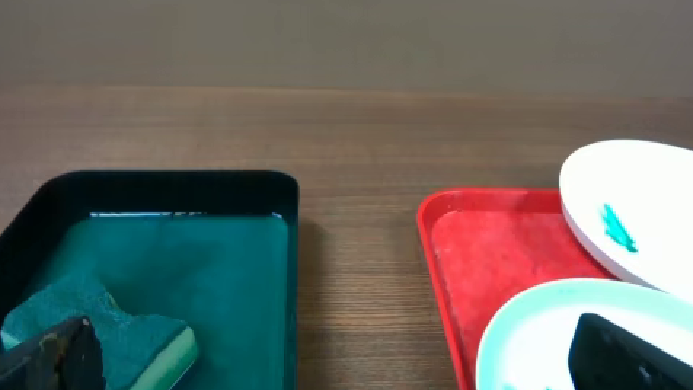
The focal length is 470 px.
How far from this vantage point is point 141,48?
551 mm

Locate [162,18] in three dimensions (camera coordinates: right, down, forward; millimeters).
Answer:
(-213, -204, 531)

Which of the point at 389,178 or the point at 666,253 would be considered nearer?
the point at 666,253

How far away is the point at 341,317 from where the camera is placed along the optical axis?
302 mm

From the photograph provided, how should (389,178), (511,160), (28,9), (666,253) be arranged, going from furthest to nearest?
1. (28,9)
2. (511,160)
3. (389,178)
4. (666,253)

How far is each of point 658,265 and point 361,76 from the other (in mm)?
374

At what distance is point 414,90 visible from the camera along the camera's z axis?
23.43 inches

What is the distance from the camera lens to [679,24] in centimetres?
55.8

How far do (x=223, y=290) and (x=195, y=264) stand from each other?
0.034 metres

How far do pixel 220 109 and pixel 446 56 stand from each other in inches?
10.93

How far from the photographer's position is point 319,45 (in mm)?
558

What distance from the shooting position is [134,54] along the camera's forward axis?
21.86 inches

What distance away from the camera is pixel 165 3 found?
0.522 meters

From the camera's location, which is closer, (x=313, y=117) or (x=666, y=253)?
(x=666, y=253)

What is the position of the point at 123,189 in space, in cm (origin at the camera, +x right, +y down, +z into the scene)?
(-17.0, -0.4, 35.5)

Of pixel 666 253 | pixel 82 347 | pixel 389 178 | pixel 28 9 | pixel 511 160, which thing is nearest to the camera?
pixel 82 347

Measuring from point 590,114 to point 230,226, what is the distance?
451mm

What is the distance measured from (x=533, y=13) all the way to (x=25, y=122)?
576 millimetres

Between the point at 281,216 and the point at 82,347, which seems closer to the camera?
the point at 82,347

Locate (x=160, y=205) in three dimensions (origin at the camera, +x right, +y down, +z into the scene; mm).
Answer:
(-145, 8, 367)

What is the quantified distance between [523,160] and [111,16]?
0.482m

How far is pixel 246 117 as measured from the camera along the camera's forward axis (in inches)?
20.39

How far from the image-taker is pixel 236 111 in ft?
1.728
